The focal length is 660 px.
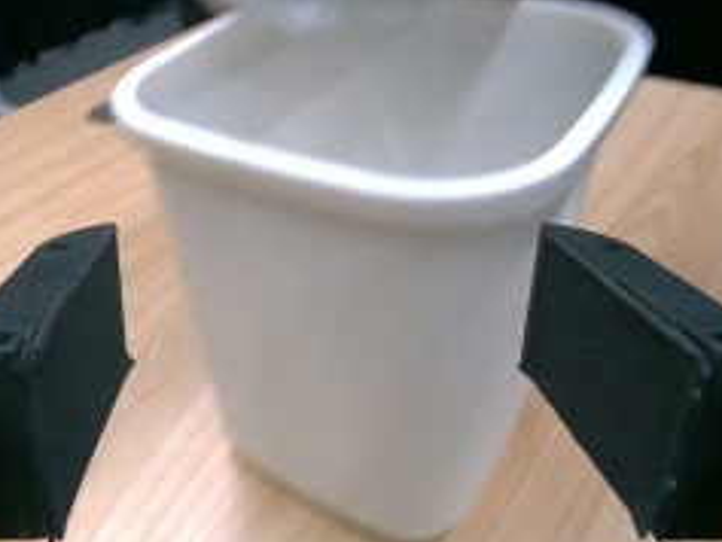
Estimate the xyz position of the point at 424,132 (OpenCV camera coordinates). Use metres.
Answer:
(0.024, -0.054, 0.261)

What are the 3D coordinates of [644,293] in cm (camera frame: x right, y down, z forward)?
(3.5, 0.3, 8.8)

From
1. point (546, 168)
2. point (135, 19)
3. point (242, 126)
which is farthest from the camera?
point (135, 19)

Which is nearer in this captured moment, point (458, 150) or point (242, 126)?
point (242, 126)

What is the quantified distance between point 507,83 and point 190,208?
125 mm

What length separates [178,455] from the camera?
0.267 m

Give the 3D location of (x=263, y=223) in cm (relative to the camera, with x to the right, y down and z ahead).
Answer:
(-2.5, -1.2, 16.4)

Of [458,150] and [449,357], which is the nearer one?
[449,357]

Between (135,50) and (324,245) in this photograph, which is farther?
(135,50)

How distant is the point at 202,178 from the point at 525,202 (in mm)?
76

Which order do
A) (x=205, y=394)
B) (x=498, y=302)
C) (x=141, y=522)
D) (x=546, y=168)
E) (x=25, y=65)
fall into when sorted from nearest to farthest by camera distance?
(x=546, y=168), (x=498, y=302), (x=141, y=522), (x=205, y=394), (x=25, y=65)

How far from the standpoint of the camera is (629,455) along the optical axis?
8.9cm

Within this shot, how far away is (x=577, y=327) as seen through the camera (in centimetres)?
9.9

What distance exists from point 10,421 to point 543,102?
20.4 centimetres

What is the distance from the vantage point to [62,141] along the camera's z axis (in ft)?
1.588

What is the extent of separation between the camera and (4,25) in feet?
6.911

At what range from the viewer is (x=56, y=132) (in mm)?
496

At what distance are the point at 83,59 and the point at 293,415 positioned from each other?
249.7 centimetres

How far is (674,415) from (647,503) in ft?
0.042

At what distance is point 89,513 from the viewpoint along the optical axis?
0.807 ft

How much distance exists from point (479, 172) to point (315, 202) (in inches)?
4.98

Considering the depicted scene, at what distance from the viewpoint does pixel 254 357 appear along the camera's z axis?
0.211 meters

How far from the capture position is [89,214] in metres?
0.405
